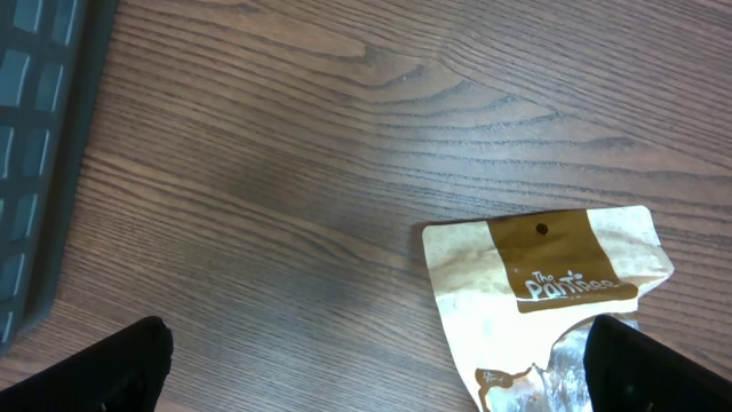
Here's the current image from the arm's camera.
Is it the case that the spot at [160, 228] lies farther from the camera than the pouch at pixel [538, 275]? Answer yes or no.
Yes.

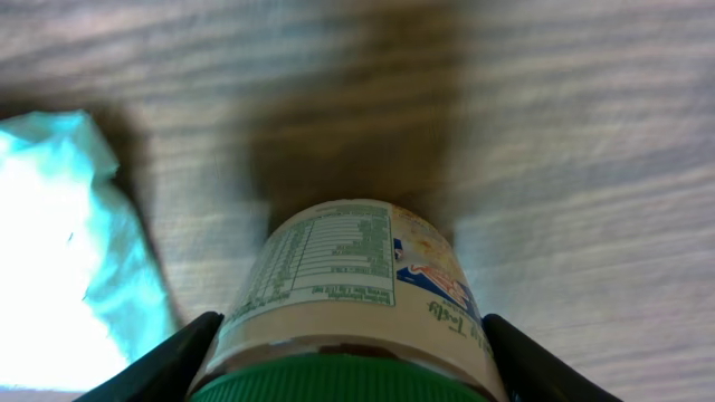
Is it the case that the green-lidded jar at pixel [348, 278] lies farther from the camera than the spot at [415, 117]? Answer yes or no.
No.

